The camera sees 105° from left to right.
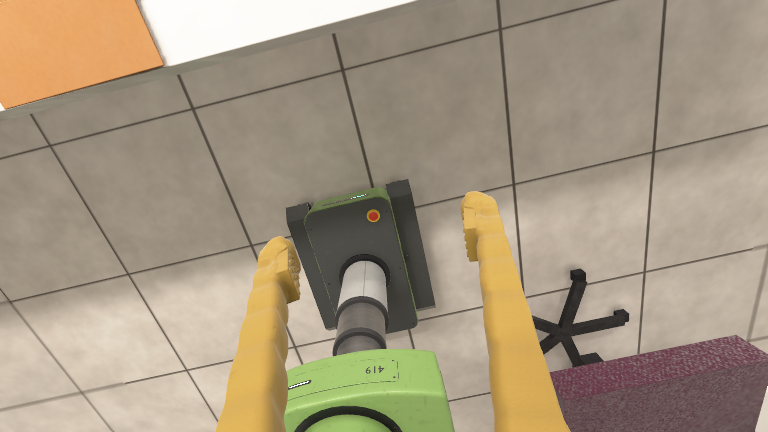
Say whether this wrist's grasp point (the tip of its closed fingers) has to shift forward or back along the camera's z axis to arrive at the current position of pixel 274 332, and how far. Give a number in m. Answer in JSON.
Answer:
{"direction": "back", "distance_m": 0.075}

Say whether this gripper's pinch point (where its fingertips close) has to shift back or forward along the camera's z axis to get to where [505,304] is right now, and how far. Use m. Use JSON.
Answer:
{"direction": "back", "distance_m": 0.091}

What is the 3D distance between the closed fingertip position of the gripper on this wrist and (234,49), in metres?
0.377

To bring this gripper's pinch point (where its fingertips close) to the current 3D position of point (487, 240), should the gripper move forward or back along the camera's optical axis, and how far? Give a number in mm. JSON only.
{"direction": "back", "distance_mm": 55}

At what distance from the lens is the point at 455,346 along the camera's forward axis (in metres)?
1.573

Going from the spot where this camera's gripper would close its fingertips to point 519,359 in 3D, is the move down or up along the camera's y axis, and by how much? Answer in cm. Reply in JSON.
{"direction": "down", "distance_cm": 2.2}

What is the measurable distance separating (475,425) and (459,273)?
1.066 metres

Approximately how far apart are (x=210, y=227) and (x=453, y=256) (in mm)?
1109

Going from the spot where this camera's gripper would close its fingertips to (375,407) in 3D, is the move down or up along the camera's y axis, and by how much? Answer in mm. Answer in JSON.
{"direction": "down", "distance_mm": 311}

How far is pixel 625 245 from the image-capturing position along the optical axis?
1402mm

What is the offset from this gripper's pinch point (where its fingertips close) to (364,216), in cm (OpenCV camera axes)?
(-6.7, -0.8, 88.8)

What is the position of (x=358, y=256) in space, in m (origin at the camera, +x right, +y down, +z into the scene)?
(-0.095, 0.152, 1.103)

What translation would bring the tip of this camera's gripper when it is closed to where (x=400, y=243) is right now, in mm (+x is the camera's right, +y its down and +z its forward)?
(70, 101, 1022)

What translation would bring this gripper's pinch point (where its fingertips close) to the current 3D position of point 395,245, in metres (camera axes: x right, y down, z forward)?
(0.046, 0.100, 0.928)

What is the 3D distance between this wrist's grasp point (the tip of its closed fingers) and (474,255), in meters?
0.059

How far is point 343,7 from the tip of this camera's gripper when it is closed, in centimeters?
35.3

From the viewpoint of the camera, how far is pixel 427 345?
1564mm

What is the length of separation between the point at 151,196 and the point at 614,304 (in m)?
2.251

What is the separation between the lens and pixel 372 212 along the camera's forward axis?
3.435 feet

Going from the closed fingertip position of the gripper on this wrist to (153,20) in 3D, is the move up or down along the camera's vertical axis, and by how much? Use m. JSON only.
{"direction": "up", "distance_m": 0.262}
